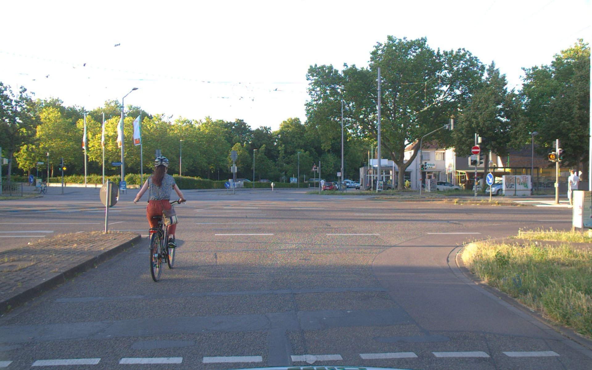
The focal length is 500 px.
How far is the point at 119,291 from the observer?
6.69 m

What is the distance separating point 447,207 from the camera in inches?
890

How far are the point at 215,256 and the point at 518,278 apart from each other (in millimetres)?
5437

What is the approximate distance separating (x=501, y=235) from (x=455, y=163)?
66.7 metres

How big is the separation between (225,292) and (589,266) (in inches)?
240

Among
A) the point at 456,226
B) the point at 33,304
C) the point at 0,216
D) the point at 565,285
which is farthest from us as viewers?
the point at 0,216

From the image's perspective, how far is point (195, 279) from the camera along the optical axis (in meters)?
7.51

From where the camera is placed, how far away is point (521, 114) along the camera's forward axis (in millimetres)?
58183

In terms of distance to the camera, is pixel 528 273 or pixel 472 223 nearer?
pixel 528 273

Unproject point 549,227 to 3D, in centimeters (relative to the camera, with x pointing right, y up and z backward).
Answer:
(783, -136, -1569)

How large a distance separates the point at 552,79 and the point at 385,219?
158 feet

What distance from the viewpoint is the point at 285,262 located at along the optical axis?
30.0ft

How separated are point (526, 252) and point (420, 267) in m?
2.63

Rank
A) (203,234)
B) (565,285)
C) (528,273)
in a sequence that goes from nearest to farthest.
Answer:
(565,285) → (528,273) → (203,234)

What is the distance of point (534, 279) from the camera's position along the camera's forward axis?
7.24 m

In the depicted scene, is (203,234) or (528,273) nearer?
(528,273)

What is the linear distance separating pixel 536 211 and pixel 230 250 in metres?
15.3

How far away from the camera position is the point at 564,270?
7561 mm

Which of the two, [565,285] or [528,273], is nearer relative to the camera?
[565,285]

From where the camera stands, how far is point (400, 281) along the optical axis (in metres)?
7.63

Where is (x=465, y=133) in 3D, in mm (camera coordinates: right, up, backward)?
(16033, 4486, -48387)

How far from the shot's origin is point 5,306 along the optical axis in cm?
547

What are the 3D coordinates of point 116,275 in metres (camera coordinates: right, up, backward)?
(-2.83, -1.38, -7.66)
